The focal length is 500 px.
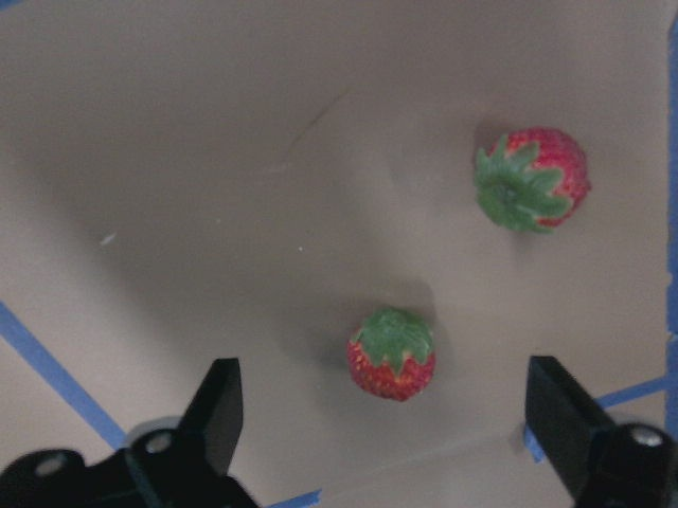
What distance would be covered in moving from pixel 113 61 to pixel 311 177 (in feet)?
0.21

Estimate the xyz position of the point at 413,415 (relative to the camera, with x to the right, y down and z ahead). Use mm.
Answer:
(30, 73, 221)

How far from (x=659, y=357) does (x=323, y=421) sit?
0.495 ft

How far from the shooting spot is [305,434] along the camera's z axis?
0.22 m

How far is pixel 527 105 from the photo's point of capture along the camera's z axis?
0.496ft

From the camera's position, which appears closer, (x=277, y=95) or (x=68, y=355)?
(x=277, y=95)

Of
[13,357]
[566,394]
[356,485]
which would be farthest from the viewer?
[356,485]

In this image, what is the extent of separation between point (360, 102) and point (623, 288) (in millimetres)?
130

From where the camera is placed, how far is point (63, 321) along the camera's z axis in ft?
0.57

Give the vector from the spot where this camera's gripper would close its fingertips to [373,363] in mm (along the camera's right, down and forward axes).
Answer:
(-3, -1, 9)

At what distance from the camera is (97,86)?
5.32 inches

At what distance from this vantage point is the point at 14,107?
0.445 feet

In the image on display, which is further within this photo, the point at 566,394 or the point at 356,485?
the point at 356,485

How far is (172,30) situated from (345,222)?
2.98 inches

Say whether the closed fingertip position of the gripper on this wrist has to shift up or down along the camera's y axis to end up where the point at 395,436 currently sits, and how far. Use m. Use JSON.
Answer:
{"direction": "down", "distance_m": 0.046}

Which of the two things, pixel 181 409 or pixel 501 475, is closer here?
pixel 181 409

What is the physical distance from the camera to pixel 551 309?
0.20 metres

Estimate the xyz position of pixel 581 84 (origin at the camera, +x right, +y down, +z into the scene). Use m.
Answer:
(0.071, -0.051, 0.150)

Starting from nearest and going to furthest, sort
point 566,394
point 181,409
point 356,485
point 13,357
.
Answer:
point 566,394 < point 13,357 < point 181,409 < point 356,485

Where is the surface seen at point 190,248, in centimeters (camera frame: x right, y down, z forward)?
(-5.2, -0.1, 16.4)

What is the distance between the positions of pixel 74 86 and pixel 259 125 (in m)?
0.05

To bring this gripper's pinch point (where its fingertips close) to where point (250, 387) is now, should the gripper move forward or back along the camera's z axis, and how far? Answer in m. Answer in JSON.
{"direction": "forward", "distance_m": 0.041}

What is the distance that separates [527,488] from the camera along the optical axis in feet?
0.86

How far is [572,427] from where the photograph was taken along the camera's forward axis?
11.8cm

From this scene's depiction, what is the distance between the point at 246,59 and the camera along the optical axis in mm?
136

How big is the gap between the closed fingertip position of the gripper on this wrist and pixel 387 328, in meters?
0.02

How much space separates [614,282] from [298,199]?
127mm
